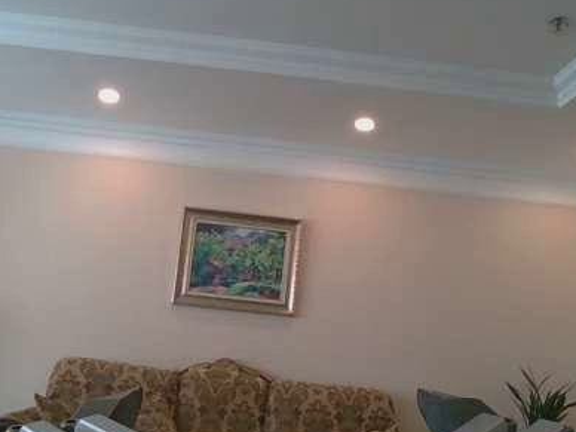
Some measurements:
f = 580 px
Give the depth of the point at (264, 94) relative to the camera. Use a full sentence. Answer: The z-distance from the camera to the point at (264, 94) is 10.8 feet.
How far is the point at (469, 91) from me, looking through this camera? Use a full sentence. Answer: In this image, the depth of the point at (469, 91) is roughly 10.2 feet.
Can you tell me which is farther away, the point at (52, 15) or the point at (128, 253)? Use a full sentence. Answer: Between the point at (128, 253) and the point at (52, 15), the one that lies farther from the camera is the point at (128, 253).
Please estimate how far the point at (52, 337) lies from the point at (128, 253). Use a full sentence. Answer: The actual distance between the point at (52, 337) and the point at (128, 253) is close to 2.3 feet.
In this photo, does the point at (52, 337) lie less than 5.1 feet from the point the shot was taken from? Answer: No
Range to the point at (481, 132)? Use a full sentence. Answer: The camera sees the point at (481, 132) at a depth of 11.8 feet.
